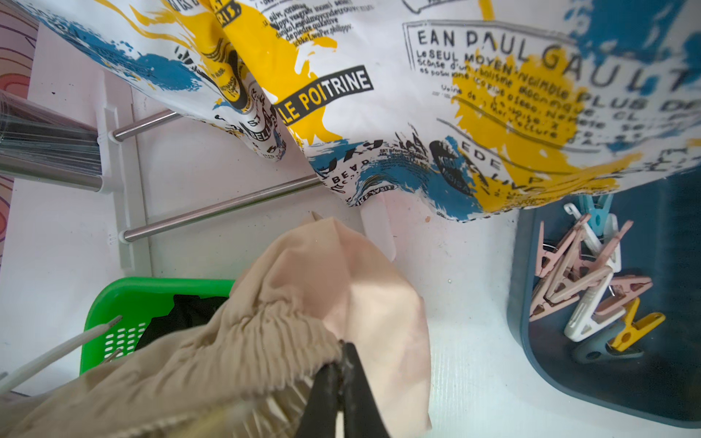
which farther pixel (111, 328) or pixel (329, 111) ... Pixel (111, 328).
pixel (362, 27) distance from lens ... 13cm.
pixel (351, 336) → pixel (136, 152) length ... 48cm.
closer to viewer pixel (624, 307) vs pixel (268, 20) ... Pixel (268, 20).
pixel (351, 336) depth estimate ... 15cm.
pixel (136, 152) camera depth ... 43cm.
